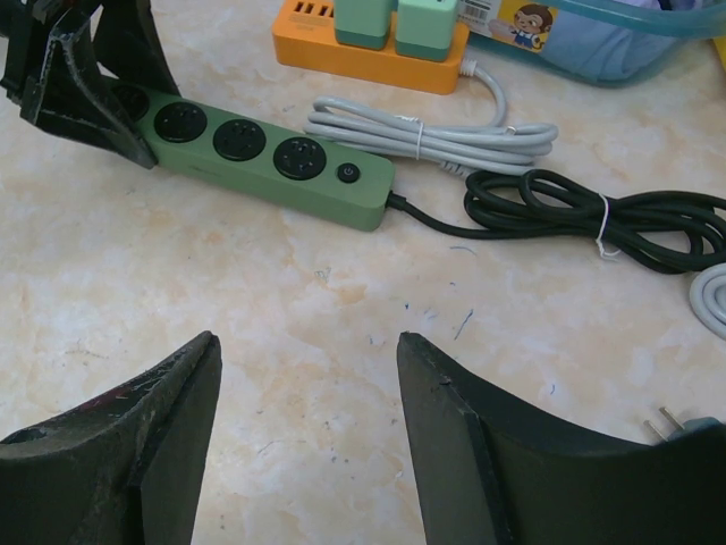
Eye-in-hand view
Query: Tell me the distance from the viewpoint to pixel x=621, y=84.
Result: 40.7 cm
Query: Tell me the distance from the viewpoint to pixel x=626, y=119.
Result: 39.5 cm
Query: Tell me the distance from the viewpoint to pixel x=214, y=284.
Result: 34.2 cm
